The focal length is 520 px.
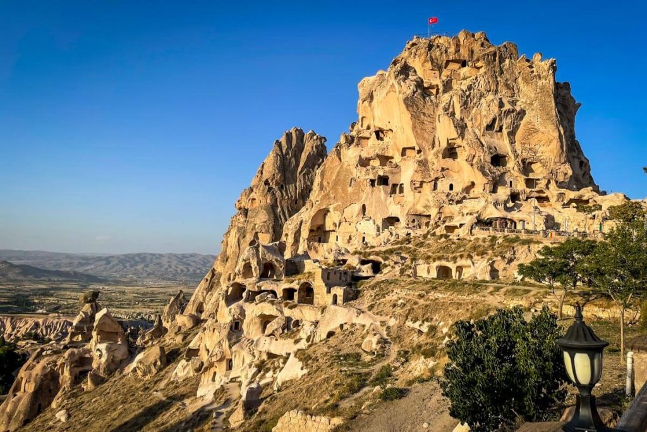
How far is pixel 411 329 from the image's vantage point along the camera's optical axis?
3034cm

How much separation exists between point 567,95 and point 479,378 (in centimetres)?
7781

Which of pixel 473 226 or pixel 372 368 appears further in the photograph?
pixel 473 226

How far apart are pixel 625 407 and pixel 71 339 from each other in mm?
56895

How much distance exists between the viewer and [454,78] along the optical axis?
249 feet

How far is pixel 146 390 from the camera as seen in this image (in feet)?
137

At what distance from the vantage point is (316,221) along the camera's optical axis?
76375 millimetres

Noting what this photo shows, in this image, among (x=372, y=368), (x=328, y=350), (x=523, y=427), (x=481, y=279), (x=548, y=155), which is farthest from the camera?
(x=548, y=155)

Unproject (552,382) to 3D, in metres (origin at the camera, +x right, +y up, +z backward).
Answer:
(5.28, -3.83, -12.08)

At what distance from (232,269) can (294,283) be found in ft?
114

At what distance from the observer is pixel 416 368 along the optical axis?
23.8m

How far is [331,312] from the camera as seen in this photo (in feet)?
120

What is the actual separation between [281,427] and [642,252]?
15.6 meters

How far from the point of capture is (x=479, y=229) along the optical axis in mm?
52844

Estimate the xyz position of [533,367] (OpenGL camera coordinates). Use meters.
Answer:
(4.84, -3.48, -12.06)

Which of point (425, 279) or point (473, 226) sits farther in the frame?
point (473, 226)

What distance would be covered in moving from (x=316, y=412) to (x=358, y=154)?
58.5 meters

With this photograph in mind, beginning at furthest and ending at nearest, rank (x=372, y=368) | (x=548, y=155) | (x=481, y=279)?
1. (x=548, y=155)
2. (x=481, y=279)
3. (x=372, y=368)

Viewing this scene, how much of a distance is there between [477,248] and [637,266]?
29648mm

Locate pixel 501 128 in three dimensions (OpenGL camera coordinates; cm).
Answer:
(2338, 1154, -6881)

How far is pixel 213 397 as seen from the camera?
34531 millimetres

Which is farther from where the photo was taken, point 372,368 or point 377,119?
point 377,119

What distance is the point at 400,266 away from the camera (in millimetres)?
49688
